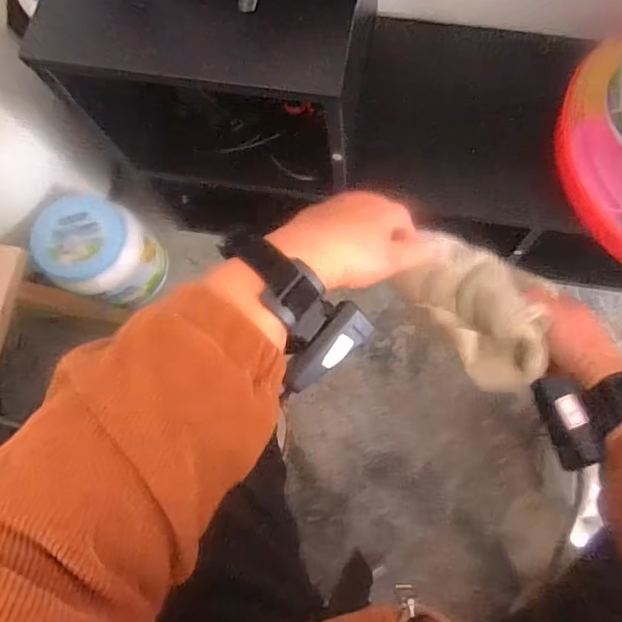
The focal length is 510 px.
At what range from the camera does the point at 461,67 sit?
0.714m

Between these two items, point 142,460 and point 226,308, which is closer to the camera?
point 142,460

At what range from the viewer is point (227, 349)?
0.933 ft

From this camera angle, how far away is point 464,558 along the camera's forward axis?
75.6cm

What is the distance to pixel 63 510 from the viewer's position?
0.812 feet

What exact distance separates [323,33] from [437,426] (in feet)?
1.882

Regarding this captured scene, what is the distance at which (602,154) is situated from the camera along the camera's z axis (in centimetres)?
55.7

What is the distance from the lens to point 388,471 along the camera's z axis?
768 millimetres

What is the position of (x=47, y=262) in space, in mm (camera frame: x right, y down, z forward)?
(-345, -68, 720)

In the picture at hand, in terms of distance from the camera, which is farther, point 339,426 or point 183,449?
point 339,426

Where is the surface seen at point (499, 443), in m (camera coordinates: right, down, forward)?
(0.286, 0.196, 0.756)

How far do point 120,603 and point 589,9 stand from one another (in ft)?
2.533

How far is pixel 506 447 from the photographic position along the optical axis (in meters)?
0.754

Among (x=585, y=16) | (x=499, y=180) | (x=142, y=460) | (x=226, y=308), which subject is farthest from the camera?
(x=499, y=180)

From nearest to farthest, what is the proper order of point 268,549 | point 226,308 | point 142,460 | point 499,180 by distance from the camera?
1. point 142,460
2. point 226,308
3. point 268,549
4. point 499,180

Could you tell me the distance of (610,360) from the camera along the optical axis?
0.416 meters

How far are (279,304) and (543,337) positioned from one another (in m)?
0.249

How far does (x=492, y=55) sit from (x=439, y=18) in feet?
0.305

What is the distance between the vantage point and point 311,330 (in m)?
0.337

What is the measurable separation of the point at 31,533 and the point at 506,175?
0.710 metres

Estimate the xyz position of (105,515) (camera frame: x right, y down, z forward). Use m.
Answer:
(-0.092, 0.093, 0.253)

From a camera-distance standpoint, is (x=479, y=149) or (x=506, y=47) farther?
(x=479, y=149)
